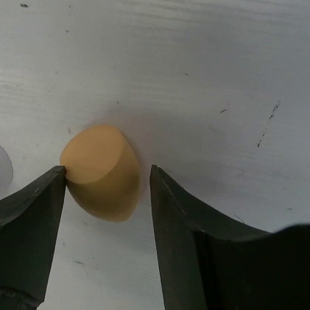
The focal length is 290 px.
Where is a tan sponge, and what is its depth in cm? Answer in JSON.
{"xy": [105, 180], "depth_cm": 14.1}
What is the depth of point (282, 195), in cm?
15.4
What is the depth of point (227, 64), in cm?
13.8
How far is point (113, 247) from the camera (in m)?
0.198
